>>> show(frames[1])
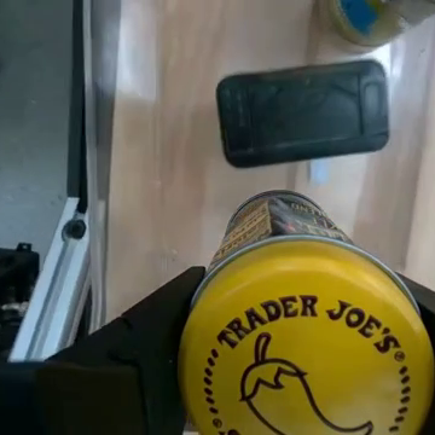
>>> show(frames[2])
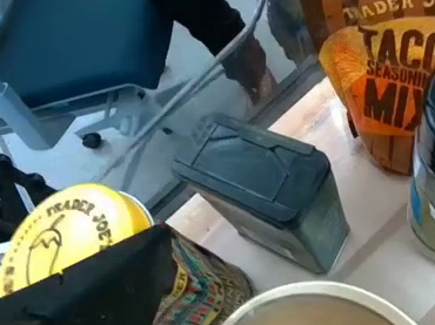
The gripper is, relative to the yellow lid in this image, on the right.
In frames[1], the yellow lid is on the right.
